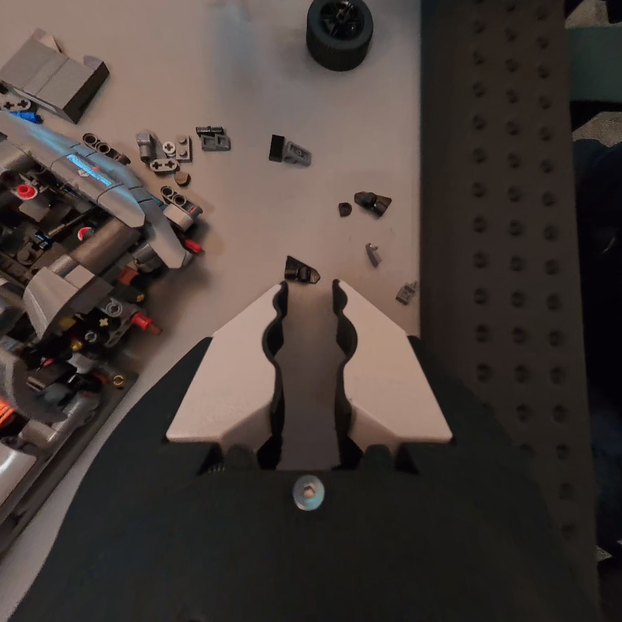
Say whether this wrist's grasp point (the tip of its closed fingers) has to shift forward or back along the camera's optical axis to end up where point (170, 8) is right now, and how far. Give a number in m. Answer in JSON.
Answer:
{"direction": "forward", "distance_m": 0.018}

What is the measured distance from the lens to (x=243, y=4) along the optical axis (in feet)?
0.58

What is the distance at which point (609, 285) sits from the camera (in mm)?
213

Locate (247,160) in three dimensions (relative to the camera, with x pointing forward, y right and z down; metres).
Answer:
(0.167, -0.041, -0.096)

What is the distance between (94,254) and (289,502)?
0.394 ft

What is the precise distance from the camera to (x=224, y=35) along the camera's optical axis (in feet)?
0.57

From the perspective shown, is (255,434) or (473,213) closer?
(255,434)

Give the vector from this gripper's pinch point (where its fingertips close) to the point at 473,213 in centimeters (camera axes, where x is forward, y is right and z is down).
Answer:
(0.5, 9.8, -4.3)

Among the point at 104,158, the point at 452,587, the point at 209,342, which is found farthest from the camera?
the point at 104,158

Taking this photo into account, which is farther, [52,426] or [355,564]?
[52,426]

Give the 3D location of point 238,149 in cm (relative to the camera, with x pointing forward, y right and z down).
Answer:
(16.7, -4.6, -10.3)

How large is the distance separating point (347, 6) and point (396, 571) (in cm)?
26.8

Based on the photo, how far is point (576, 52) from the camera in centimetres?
29.2

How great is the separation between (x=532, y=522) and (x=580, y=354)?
160mm

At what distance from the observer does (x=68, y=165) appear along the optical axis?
11.5 cm

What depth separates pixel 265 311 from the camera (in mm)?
107

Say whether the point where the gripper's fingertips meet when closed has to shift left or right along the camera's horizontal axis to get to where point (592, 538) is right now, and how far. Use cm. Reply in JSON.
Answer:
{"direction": "right", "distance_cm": 15.6}

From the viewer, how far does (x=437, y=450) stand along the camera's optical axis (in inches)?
2.35

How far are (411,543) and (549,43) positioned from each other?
0.29 m

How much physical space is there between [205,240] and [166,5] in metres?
0.16

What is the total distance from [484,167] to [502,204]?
25 millimetres

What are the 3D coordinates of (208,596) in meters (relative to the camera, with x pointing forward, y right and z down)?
(0.038, -0.015, 0.042)

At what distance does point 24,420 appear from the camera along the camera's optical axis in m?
0.13

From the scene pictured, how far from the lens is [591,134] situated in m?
0.90

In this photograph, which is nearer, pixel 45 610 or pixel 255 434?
pixel 45 610

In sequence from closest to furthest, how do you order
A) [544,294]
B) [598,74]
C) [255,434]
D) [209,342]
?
[255,434] < [209,342] < [544,294] < [598,74]

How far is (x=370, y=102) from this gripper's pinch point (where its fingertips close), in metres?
0.14
